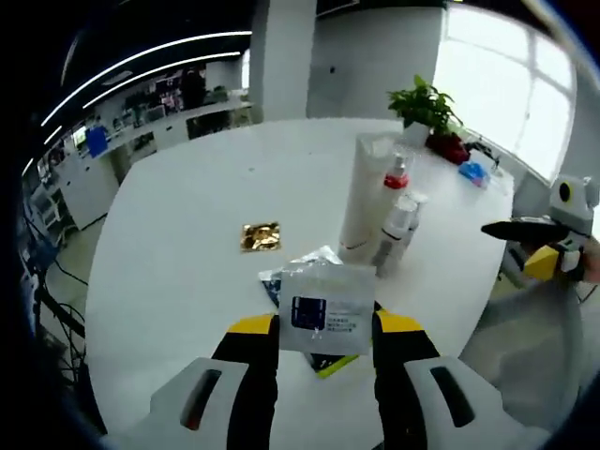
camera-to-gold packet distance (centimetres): 32.0
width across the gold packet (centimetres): 6.5
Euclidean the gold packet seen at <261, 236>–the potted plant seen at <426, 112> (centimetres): 86.8
